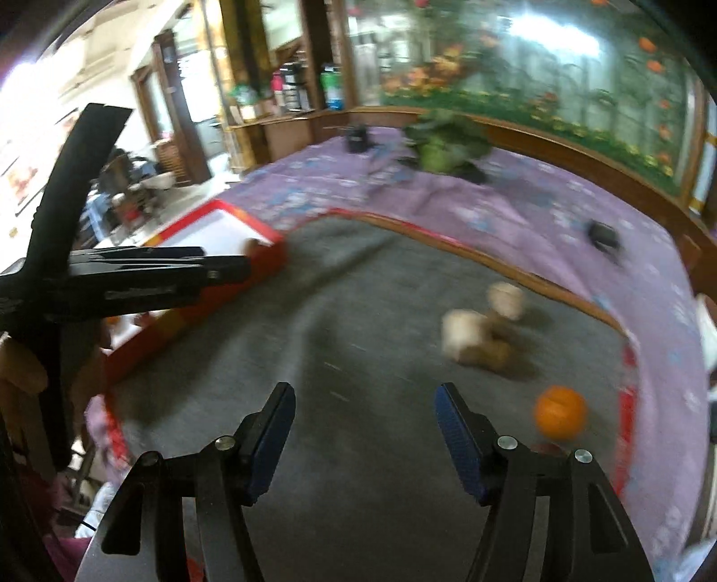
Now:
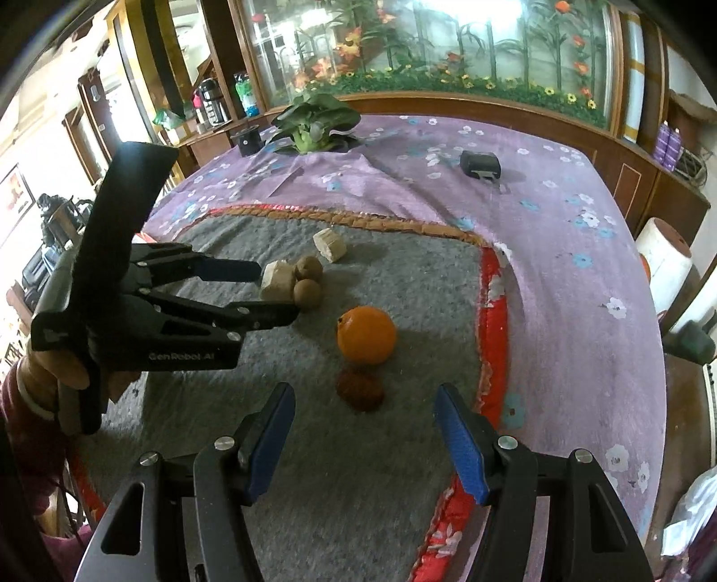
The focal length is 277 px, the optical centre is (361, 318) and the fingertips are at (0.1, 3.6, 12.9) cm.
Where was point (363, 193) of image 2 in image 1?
[516, 244]
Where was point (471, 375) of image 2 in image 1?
[610, 448]
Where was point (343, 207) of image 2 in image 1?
[504, 257]
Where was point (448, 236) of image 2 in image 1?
[601, 319]
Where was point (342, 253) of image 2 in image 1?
[522, 315]
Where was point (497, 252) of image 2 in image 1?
[630, 342]
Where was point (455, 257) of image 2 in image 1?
[605, 341]
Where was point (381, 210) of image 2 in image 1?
[537, 270]
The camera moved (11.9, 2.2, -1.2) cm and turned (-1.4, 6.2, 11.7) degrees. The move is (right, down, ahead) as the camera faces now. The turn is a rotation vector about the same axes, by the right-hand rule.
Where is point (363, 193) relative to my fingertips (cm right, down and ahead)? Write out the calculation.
Match in image 1: (516, 244)
Lens distortion: too large to triangulate
Estimated depth ≈ 28.8 cm
Right of the camera ≈ 0.2 cm
Down from the camera ≈ -14.0 cm
Offset = (right, down, depth) - fingertips = (0.2, -14.0, 28.8) - (0.1, 3.6, 12.9) = (0.1, -17.6, 15.9) cm
Would closing now pinch that exact spot? no
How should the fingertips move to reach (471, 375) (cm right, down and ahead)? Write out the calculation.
Match in image 1: (610, 448)
Lens distortion: too large to triangulate
Estimated depth ≈ 14.9 cm
Right of the camera ≈ 6.4 cm
Down from the camera ≈ 3.3 cm
Offset = (right, down, depth) - fingertips = (6.4, 3.3, 14.9) - (0.1, 3.6, 12.9) = (6.3, -0.3, 2.0) cm
Would closing now pinch that exact spot? no
